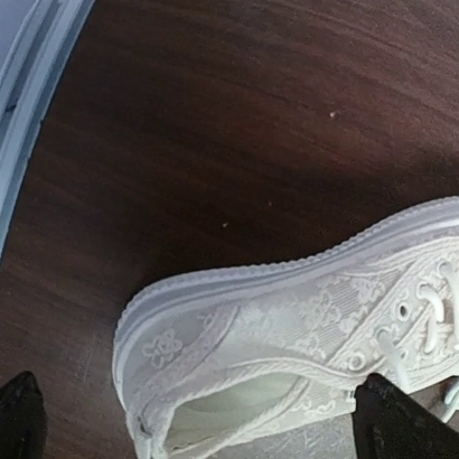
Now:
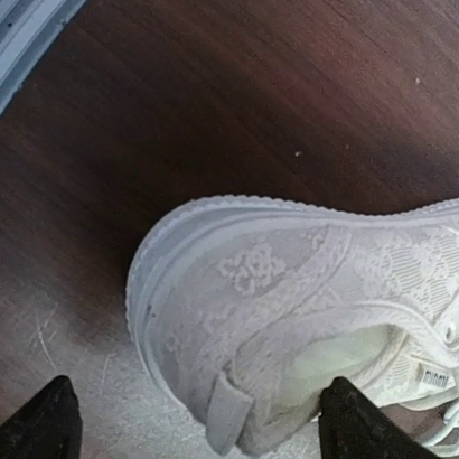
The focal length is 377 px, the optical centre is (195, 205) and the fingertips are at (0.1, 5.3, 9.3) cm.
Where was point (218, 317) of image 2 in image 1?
[138, 386]
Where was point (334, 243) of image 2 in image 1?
[220, 320]
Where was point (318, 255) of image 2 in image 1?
[206, 332]
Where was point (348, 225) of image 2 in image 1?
[243, 296]
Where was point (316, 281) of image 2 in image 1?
[203, 353]
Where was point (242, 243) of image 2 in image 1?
[158, 329]
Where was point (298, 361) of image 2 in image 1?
[193, 409]
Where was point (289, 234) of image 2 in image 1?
[188, 317]
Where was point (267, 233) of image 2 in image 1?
[175, 318]
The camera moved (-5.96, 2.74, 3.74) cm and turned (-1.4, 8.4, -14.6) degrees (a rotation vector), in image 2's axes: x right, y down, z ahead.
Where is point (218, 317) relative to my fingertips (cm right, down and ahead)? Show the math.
In image 1: (138, 386)
Lens distortion: too large to triangulate
Estimated depth ≈ 8.4 cm
Right of the camera = (x - centre x) × depth / focal length = (218 - 195) × 8.4 / 377 = 0.5 cm
Down from the camera = (y - centre y) × depth / focal length = (317 - 205) × 8.4 / 377 = 2.5 cm
Offset = (right, down, depth) - fingertips = (0.5, 2.5, 8.4) - (0.1, 5.3, 9.3) = (0.4, -2.8, -0.9) cm
Would the fingertips close on that exact spot? no
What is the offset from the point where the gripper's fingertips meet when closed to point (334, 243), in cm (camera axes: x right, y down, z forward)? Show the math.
In image 1: (220, 320)
Lens distortion: small
With the camera's turn undone = (220, 320) rotated by (1.4, -8.4, 14.6) degrees = (137, 306)
Parallax in x = 137 - 334 = -197 px
Pixels from centre = 137 - 195 = -58 px
Depth = (focal length × move right - pixels from centre × move ahead) / parallax = (377 × (-5.96) - (-58) × 3.74) / (-197) = (-2246.92 - (-216.92)) / (-197) = -2030 / (-197) = 10.3 cm
Right of the camera ≈ 4.0 cm
Down from the camera ≈ 1.1 cm
Offset = (right, down, depth) - fingertips = (4.0, 1.1, 10.3) - (0.1, 5.3, 9.3) = (3.9, -4.2, 1.0) cm
Would the fingertips close on that exact spot? no
